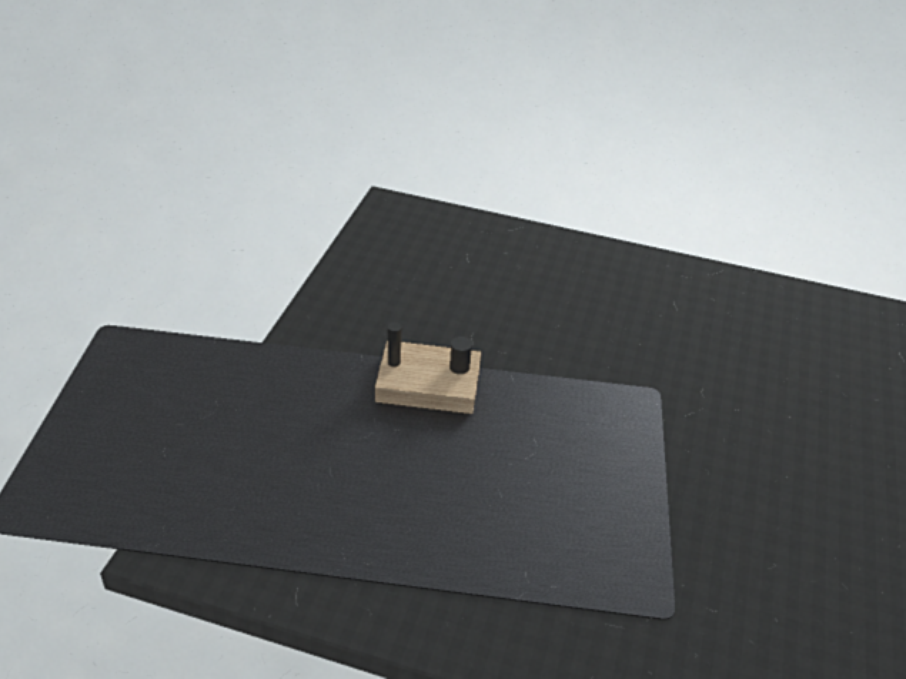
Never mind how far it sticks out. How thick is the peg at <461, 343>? Around 22 millimetres
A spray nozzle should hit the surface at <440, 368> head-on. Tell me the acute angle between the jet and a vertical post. Around 0°
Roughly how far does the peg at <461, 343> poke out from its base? Around 33 millimetres
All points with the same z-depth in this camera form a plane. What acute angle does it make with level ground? Around 49°
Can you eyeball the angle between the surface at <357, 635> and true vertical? Around 90°
